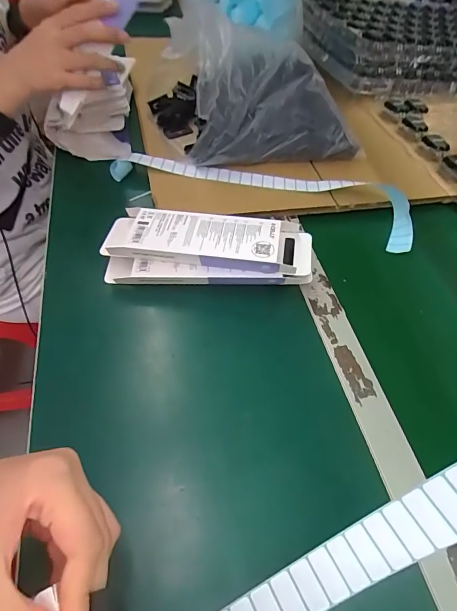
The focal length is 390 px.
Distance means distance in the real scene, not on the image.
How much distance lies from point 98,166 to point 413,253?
530 mm

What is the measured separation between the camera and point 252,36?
0.57 meters

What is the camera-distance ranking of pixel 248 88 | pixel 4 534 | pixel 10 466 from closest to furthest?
pixel 4 534 < pixel 10 466 < pixel 248 88

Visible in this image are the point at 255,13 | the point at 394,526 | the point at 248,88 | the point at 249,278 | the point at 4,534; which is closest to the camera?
the point at 4,534

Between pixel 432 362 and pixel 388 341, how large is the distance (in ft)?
0.27

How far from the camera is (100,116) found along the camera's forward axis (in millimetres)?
570

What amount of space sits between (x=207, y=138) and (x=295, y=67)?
197mm

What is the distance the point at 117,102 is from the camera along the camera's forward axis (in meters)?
0.56

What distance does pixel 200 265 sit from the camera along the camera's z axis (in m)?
0.44

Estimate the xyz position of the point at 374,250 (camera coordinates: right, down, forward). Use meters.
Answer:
(0.242, -0.092, 0.637)

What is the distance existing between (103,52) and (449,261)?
1.931ft

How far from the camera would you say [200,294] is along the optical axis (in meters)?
0.47

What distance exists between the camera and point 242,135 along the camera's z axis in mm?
564

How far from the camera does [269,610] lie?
270 millimetres

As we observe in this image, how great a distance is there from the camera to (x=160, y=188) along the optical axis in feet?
1.90

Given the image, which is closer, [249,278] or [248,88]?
[249,278]

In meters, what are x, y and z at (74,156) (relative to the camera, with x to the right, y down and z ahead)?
(-0.240, -0.233, 0.599)

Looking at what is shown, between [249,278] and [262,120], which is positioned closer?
[249,278]

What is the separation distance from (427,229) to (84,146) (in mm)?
556

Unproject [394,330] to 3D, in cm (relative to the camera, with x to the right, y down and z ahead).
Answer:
(30.3, 4.5, 70.2)

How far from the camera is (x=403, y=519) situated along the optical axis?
233 millimetres

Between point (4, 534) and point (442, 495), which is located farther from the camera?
point (442, 495)

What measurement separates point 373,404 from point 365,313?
34.4 cm
